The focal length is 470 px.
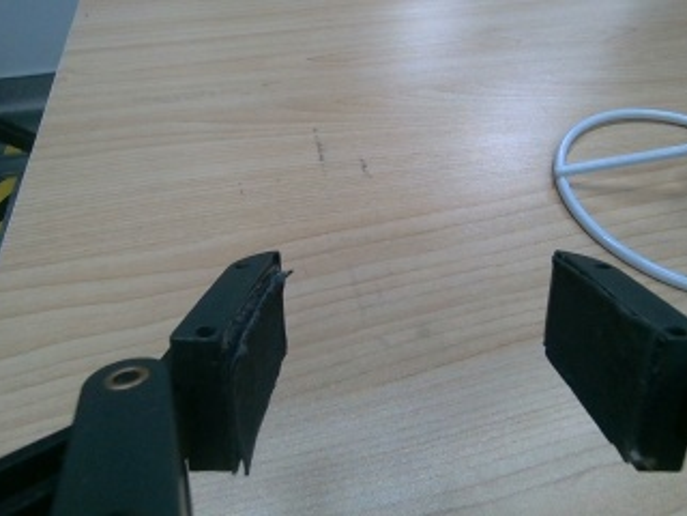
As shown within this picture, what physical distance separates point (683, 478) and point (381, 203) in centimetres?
15.7

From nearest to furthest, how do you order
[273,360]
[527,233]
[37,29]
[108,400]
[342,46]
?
[108,400] < [273,360] < [527,233] < [342,46] < [37,29]

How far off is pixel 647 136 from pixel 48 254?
31.6 centimetres

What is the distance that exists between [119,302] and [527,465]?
165mm

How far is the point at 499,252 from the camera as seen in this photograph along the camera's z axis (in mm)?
205

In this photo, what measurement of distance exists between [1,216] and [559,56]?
136.3 centimetres

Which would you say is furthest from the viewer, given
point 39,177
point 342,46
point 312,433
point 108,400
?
point 342,46

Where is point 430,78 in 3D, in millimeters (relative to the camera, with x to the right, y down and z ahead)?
(57, -117, 301)

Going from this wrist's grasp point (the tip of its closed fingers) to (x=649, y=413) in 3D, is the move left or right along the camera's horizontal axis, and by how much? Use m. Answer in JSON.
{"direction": "right", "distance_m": 0.032}

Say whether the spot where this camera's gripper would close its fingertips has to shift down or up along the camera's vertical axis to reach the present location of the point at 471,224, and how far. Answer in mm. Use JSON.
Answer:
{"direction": "up", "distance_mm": 23}

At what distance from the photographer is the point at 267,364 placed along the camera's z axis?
8.8 cm

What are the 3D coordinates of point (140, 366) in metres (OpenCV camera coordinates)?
(-0.030, 0.016, 0.070)

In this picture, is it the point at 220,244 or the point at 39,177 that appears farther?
the point at 39,177

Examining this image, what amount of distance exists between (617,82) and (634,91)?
0.013 metres

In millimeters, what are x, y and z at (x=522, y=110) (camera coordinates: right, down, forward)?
(108, -89, 275)

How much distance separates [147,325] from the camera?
186 millimetres

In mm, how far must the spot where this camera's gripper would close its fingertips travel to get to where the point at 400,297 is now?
79

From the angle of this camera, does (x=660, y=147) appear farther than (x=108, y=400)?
Yes

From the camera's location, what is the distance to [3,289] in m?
0.200

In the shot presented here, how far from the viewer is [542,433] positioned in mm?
154

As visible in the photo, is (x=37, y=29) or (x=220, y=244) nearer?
(x=220, y=244)

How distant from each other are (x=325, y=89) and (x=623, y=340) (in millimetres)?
257

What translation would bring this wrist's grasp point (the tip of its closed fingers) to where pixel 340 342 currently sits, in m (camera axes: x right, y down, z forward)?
(-0.017, 0.025, 0.066)

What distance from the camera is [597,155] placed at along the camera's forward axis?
0.812 feet

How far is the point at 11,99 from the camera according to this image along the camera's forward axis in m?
1.360

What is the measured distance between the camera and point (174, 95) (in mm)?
293

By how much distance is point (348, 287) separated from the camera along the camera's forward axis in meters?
0.195
